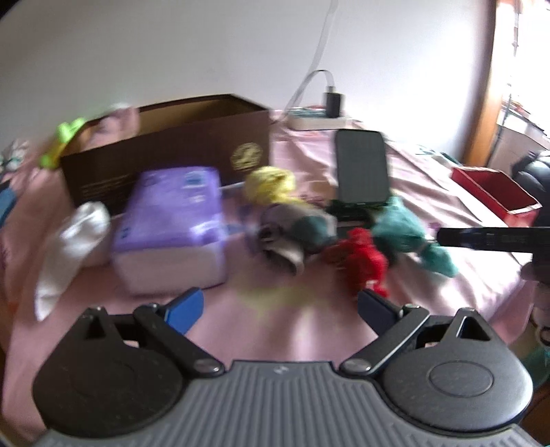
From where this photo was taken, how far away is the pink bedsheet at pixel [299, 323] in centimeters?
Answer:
approx. 20.9 cm
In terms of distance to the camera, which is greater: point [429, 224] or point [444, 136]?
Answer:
point [444, 136]
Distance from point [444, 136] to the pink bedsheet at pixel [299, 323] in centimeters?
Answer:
approx. 140.7 cm
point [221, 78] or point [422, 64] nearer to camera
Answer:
point [221, 78]
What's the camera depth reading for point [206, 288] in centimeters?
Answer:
approx. 23.2 cm
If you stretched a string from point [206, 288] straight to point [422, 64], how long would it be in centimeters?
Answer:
approx. 120.2 cm
